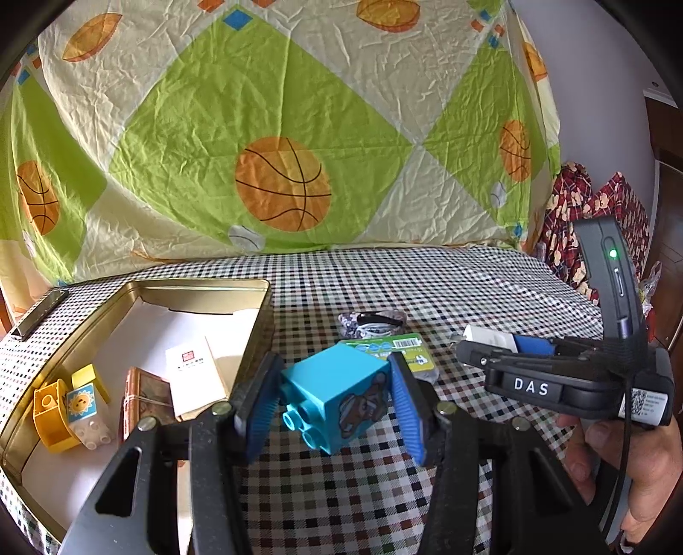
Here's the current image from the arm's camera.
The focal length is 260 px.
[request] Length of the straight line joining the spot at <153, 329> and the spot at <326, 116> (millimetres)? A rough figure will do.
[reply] 381
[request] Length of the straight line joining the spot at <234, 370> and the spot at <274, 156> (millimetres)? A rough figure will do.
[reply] 309
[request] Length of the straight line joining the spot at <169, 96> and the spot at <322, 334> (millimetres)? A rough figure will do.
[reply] 410
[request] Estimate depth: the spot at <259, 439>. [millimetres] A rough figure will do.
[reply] 75
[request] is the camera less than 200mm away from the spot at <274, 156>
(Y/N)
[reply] N
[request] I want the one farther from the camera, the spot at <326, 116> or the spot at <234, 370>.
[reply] spot at <326, 116>
